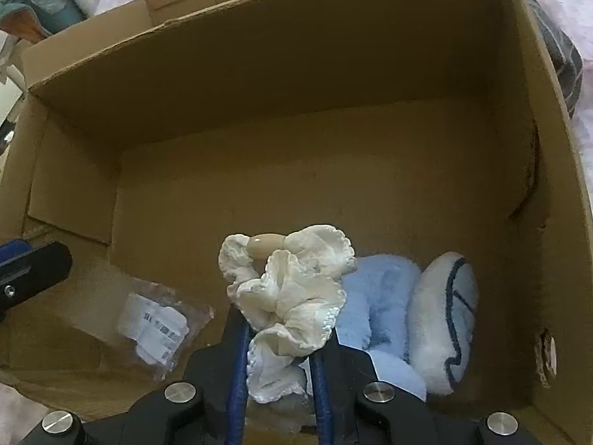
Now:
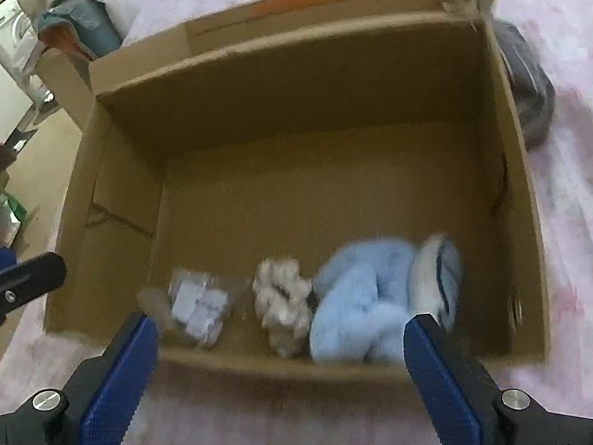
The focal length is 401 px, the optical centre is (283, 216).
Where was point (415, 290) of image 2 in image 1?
[417, 328]
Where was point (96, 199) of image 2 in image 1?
[31, 210]
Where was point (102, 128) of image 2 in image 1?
[36, 125]
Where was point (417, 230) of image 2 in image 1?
[416, 241]
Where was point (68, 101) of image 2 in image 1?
hidden
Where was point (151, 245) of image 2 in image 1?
[105, 257]
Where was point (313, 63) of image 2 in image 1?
[276, 28]
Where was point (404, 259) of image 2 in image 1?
[402, 282]
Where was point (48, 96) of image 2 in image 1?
hidden
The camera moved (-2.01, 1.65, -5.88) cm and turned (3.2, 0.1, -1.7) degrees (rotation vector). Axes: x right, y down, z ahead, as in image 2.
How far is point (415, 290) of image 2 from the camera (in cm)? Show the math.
Match in image 1: (417, 328)
Lens distortion: too large to triangulate
Depth ≈ 21.3 cm
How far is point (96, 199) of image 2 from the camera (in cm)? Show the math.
Match in image 1: (31, 210)
Lens distortion: too large to triangulate
Depth ≈ 27.8 cm
